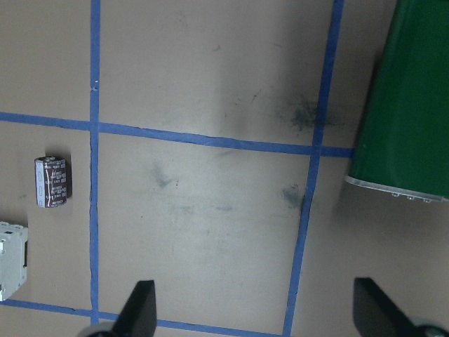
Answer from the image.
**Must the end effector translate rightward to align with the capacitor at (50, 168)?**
no

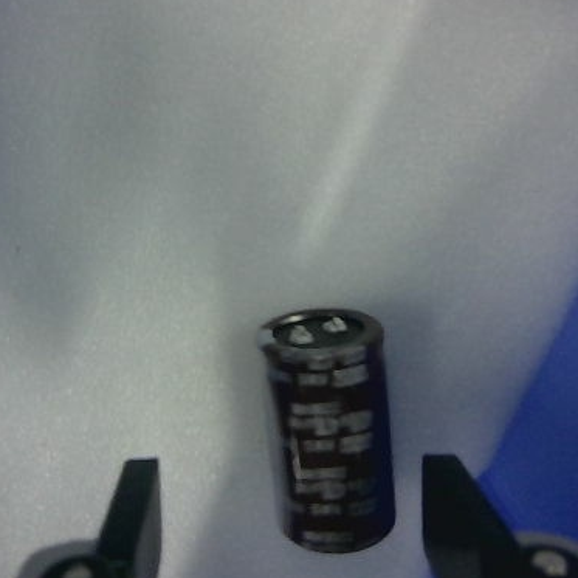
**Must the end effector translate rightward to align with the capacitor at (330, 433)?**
yes

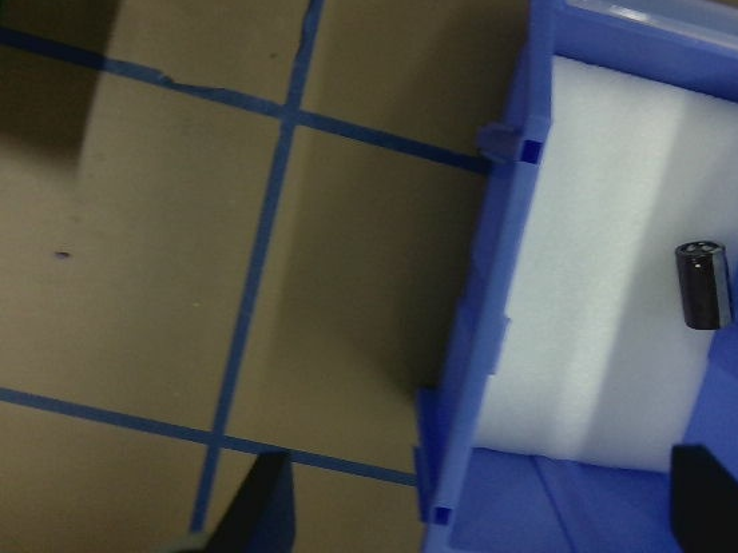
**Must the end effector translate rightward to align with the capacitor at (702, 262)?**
yes

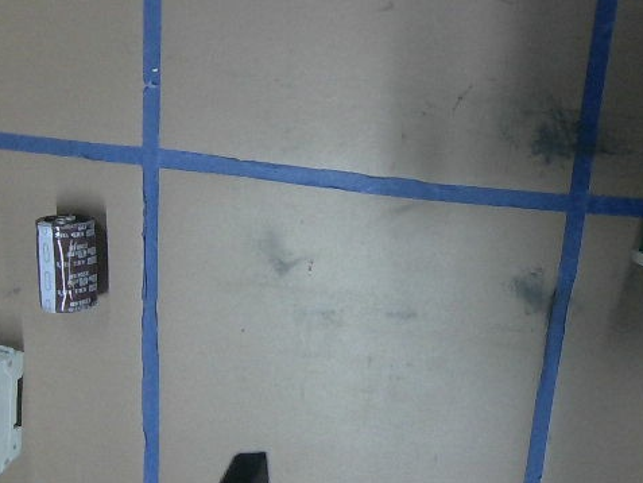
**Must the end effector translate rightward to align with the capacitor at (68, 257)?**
no

